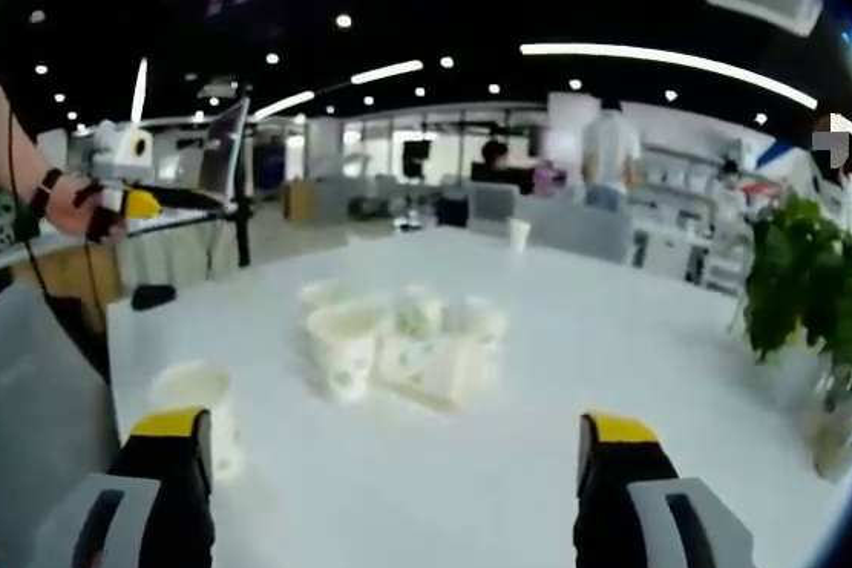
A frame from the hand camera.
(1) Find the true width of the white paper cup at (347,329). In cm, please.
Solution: Around 6.4 cm.
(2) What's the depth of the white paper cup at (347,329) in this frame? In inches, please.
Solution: Around 12.8 in.
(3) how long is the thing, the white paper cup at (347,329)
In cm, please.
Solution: Around 9.8 cm.
